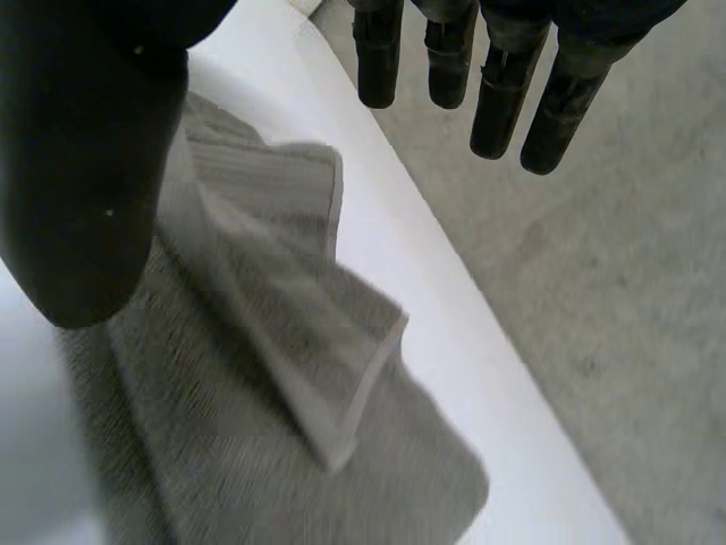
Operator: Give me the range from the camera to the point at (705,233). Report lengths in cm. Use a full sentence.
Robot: The point at (705,233) sits 51.7 centimetres from the camera.
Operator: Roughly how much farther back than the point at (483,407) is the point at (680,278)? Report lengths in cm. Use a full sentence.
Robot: With the point at (483,407) set to zero depth, the point at (680,278) sits at 7.8 centimetres.
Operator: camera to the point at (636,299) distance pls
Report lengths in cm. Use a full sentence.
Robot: The z-distance from the camera to the point at (636,299) is 55.3 centimetres.
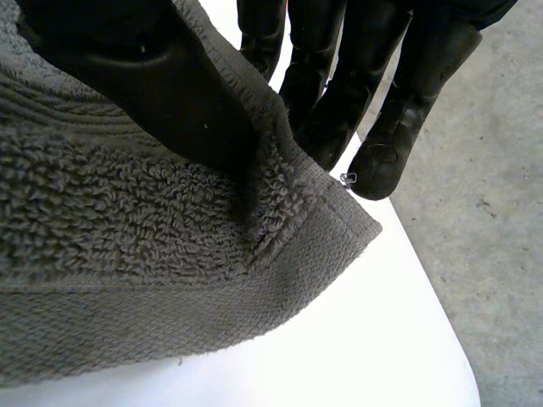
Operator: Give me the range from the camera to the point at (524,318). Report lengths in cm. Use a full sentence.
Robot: The point at (524,318) sits 42.9 centimetres from the camera.
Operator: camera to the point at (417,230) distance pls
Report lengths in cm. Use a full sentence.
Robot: The z-distance from the camera to the point at (417,230) is 48.1 centimetres.
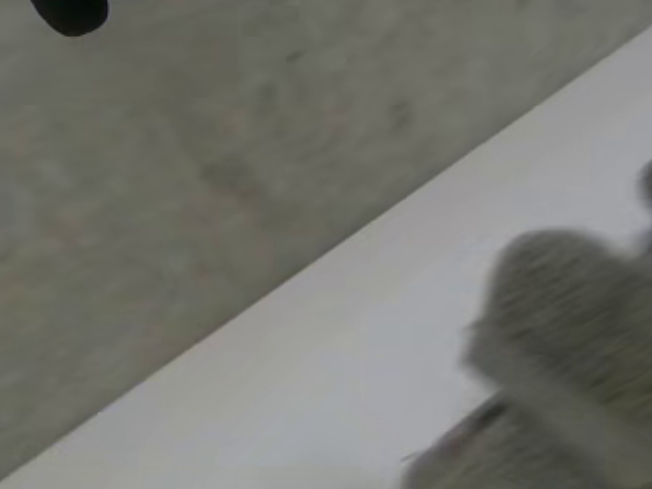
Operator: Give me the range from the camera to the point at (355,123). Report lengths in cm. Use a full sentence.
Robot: The point at (355,123) sits 69.5 centimetres from the camera.
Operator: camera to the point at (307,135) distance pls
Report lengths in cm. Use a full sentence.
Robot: The z-distance from the camera to the point at (307,135) is 67.4 centimetres.
